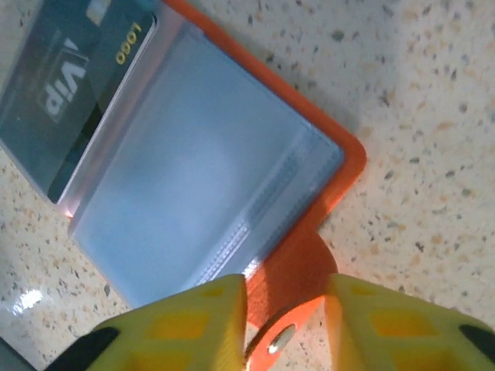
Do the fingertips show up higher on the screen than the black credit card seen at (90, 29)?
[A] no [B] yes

A

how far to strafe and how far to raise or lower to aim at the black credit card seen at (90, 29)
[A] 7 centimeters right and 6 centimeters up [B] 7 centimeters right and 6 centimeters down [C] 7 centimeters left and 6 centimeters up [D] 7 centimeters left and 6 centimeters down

C

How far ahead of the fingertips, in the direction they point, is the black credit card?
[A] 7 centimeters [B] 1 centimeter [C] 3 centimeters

A

